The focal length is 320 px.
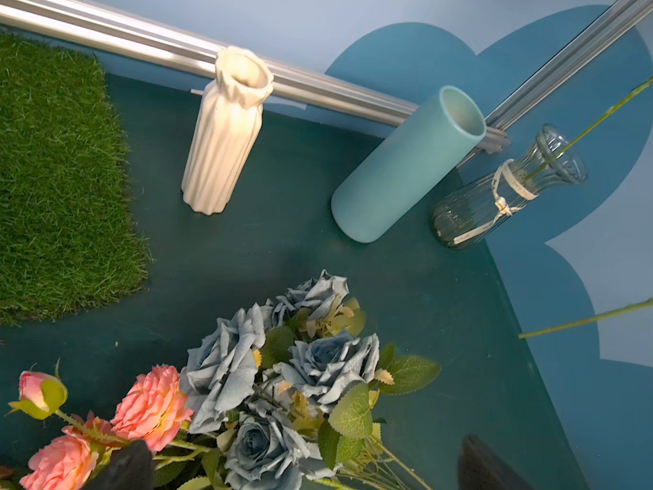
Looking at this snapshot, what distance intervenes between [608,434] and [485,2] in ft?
2.163

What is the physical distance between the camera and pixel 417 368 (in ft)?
0.869

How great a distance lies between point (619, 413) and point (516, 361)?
158 millimetres

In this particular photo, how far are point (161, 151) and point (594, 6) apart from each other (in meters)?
0.682

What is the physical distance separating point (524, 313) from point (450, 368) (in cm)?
26.2

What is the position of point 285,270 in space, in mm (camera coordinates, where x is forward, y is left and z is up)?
(414, 55, -33)

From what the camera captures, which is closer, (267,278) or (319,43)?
(267,278)

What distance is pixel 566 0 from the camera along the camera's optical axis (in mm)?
527

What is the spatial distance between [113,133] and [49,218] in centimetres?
11.4

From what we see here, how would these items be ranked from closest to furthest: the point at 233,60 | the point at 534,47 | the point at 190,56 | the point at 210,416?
the point at 210,416 → the point at 233,60 → the point at 190,56 → the point at 534,47

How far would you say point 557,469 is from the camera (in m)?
0.530

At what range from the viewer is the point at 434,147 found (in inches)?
14.37

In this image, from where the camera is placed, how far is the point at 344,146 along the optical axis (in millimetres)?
571

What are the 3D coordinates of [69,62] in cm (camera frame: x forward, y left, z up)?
(35.7, 29.4, 19.4)

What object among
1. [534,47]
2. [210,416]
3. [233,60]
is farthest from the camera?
[534,47]

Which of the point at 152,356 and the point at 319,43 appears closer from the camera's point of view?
the point at 152,356

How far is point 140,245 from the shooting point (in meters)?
0.327

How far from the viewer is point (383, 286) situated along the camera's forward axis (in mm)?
492

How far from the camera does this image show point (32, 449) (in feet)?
0.768

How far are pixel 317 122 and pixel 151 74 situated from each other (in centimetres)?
25.7

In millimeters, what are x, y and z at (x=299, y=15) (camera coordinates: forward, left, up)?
(427, 37, 276)

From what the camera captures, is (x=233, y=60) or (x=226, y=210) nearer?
(x=233, y=60)

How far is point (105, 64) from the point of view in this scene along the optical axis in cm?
39.0
